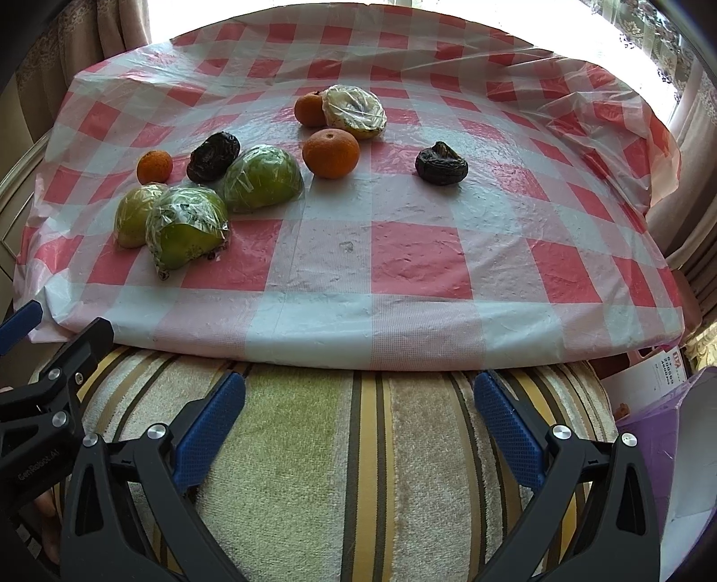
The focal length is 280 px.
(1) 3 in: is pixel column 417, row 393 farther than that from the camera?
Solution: Yes
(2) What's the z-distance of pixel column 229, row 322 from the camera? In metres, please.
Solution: 0.125 m
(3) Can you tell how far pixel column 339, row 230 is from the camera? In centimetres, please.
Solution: 16.4 cm
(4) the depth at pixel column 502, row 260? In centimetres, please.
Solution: 15.8 cm
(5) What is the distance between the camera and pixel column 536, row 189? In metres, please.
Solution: 0.211 m
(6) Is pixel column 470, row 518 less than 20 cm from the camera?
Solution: Yes
